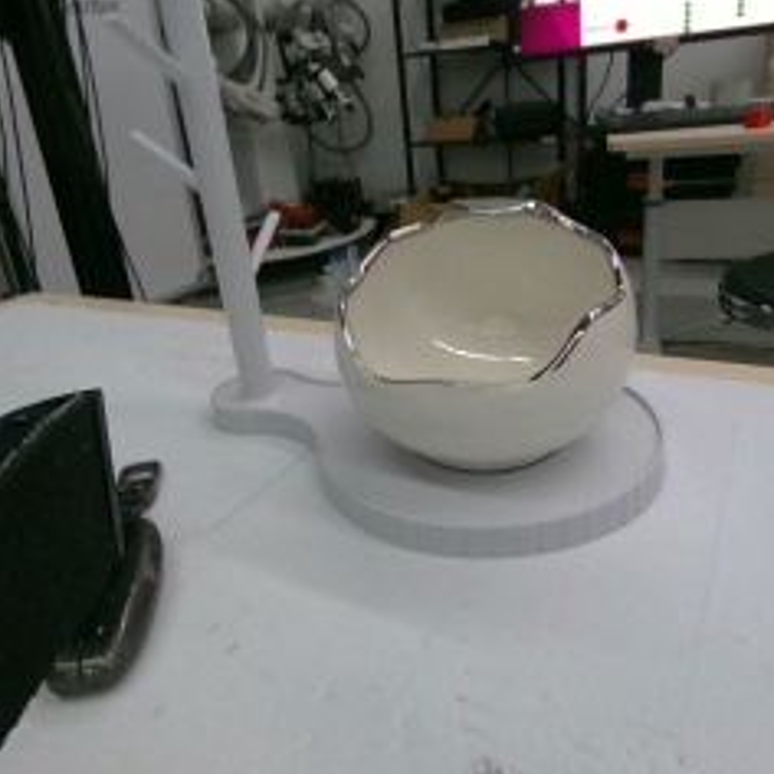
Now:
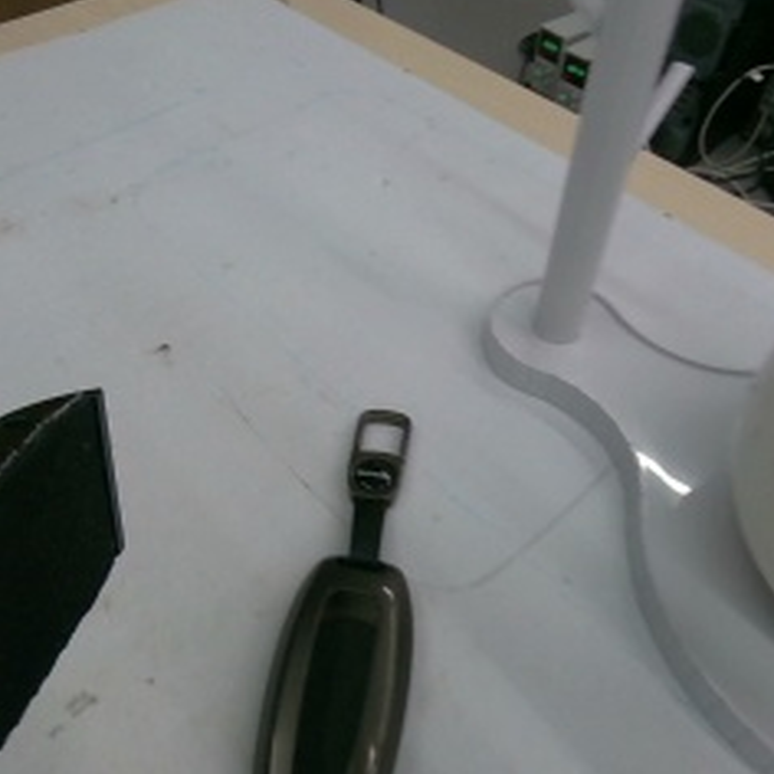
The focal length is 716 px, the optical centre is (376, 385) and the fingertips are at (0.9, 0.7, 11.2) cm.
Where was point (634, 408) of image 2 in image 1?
[313, 412]
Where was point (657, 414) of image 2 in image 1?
[329, 413]
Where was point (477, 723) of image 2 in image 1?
[219, 587]
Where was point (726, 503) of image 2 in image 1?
[370, 426]
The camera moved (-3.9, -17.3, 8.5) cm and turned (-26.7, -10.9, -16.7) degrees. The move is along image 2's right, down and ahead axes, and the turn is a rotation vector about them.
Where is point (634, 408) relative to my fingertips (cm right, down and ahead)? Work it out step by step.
In image 1: (313, 412)
Lens distortion: small
Without the rotation = (313, 412) rotated by (26.7, 10.9, 16.7) degrees = (498, 61)
Disparity in y = 61 - 408 = -347 px
Pixels from centre = 61 - 385 = -324 px
Depth = (focal length * move down - pixels from centre * move ahead) / disparity = (716 * (-17.3) - (-324) * 8.5) / (-347) = (-12386.8 - (-2754)) / (-347) = -9632.8 / (-347) = 27.8 cm
Right of the camera = (x - centre x) * depth / focal length = (634 - 376) * 27.8 / 716 = 10.0 cm
Down from the camera = (y - centre y) * depth / focal length = (408 - 385) * 27.8 / 716 = 0.9 cm
Offset = (right, down, depth) - fingertips = (10.0, 0.9, 27.8) - (0.9, 0.7, 11.2) = (9.1, 0.2, 16.6) cm
Between the fingers? no
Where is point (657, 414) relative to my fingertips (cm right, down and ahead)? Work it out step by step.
In image 1: (329, 413)
Lens distortion: small
Without the rotation = (329, 413) rotated by (26.7, 10.9, 16.7) degrees = (515, 67)
Disparity in y = 67 - 414 = -347 px
Pixels from centre = 67 - 385 = -318 px
Depth = (focal length * move down - pixels from centre * move ahead) / disparity = (716 * (-17.3) - (-318) * 8.5) / (-347) = (-12386.8 - (-2703)) / (-347) = -9683.8 / (-347) = 27.9 cm
Right of the camera = (x - centre x) * depth / focal length = (657 - 376) * 27.9 / 716 = 10.9 cm
Down from the camera = (y - centre y) * depth / focal length = (414 - 385) * 27.9 / 716 = 1.1 cm
Offset = (right, down, depth) - fingertips = (10.9, 1.1, 27.9) - (0.9, 0.7, 11.2) = (10.0, 0.4, 16.7) cm
Between the fingers? no
